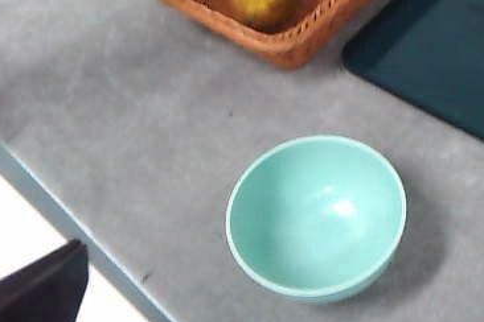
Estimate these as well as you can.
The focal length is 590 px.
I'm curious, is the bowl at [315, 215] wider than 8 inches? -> no
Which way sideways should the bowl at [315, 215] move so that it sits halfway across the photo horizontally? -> left
